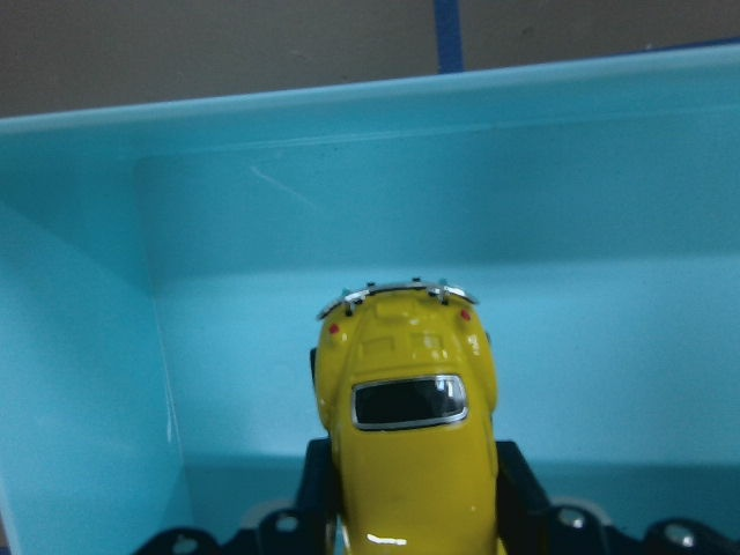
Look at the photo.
depth at the point at (417, 20) ... 22 cm.
farther object (the point at (379, 419) | the point at (244, 65)) ... The point at (244, 65).
distance camera to the point at (148, 303) ... 27 cm.
the point at (635, 325) distance from lens ... 24 cm.
the point at (333, 24) distance to camera ... 23 cm.
estimated depth of the point at (472, 172) ... 23 cm.
